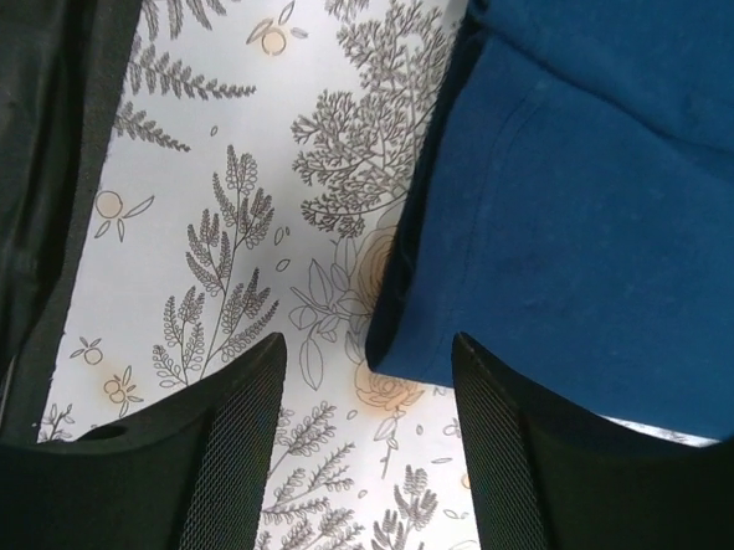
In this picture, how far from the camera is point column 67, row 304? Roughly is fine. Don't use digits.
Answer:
sixteen centimetres
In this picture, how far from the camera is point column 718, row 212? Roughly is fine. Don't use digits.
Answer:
twenty centimetres
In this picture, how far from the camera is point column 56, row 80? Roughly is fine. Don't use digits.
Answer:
fourteen centimetres
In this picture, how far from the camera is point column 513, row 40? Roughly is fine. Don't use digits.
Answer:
sixteen centimetres
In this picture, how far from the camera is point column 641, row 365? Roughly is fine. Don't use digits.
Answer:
twenty-one centimetres
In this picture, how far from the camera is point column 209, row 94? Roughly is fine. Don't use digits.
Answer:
fifteen centimetres
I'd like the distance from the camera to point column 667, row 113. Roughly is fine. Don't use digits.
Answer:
eighteen centimetres
